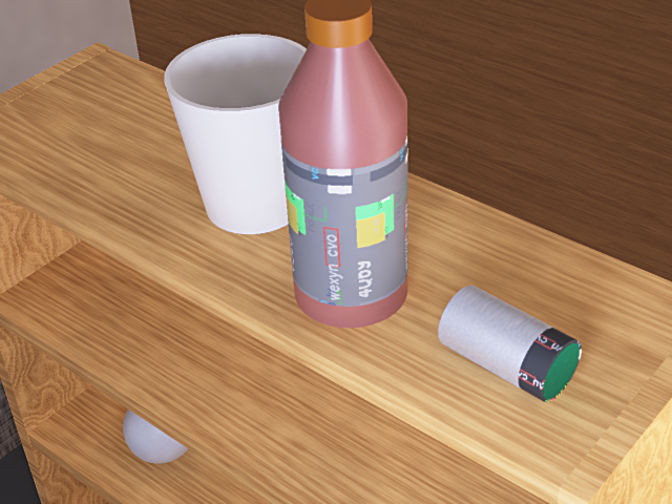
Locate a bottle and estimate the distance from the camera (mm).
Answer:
(345, 171), 522 mm

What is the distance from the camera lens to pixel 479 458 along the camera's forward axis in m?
0.53

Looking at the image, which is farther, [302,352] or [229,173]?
[229,173]

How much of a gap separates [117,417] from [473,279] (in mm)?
427

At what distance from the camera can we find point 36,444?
919 mm

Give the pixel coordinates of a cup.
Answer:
(235, 137)

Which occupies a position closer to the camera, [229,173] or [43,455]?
[229,173]

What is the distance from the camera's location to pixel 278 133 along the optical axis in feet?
1.98

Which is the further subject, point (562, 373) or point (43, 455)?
point (43, 455)

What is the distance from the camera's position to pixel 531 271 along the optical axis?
2.011ft

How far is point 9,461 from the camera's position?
110.3cm

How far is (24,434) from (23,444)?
0.065 feet

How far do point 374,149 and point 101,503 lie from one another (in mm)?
632

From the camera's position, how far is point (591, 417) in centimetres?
53.0

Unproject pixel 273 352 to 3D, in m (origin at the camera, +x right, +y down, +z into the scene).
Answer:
(-0.043, 0.069, 0.777)

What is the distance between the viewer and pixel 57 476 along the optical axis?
3.183 feet

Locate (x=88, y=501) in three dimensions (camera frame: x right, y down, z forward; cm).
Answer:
(-22.4, 22.6, 101.9)

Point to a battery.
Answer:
(509, 342)

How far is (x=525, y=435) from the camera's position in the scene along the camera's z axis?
523 millimetres

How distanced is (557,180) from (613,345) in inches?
94.87
